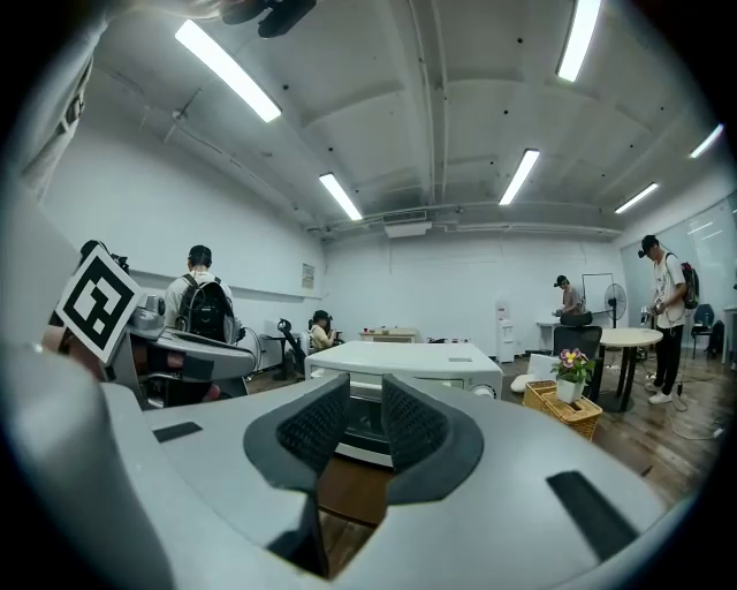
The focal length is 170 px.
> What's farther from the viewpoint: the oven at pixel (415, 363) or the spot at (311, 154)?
The spot at (311, 154)
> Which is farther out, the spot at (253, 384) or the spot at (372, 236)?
The spot at (372, 236)
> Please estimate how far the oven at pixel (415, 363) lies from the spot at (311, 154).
Around 2.7 m
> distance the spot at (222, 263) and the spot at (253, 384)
Around 1.8 m
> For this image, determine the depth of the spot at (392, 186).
Around 3.0 m
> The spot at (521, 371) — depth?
Around 2.2 m
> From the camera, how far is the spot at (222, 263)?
Around 2.0 m
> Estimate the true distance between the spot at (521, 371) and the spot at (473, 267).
Around 2.2 m
